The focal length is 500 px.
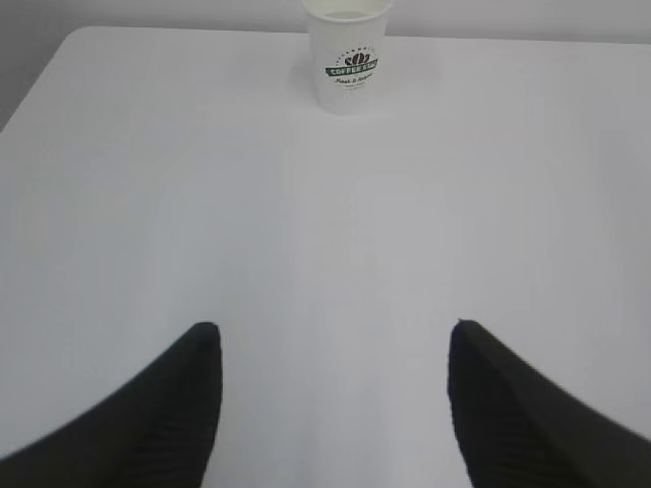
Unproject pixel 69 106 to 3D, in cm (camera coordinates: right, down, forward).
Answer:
(-27.4, -13.0, 54.1)

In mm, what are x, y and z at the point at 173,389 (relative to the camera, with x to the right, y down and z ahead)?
(-27, 29, 88)

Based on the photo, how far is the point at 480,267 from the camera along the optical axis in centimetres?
40.7

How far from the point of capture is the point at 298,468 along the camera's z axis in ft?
1.021

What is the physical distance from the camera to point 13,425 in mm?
328

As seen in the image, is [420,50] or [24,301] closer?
[24,301]

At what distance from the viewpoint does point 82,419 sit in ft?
0.258

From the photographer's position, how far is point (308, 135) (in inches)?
20.18

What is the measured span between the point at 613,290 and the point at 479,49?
1.138ft

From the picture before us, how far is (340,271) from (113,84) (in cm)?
35.7

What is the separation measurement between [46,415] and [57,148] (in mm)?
272

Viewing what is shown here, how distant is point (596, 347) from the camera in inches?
14.24

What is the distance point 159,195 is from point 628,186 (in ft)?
1.409

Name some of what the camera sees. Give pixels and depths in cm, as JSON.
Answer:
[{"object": "cup", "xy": [349, 52], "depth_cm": 47.1}]

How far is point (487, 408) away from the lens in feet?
0.313

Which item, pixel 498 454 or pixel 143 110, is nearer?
pixel 498 454

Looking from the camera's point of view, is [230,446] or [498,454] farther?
[230,446]

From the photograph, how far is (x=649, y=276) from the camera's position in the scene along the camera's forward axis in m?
0.401
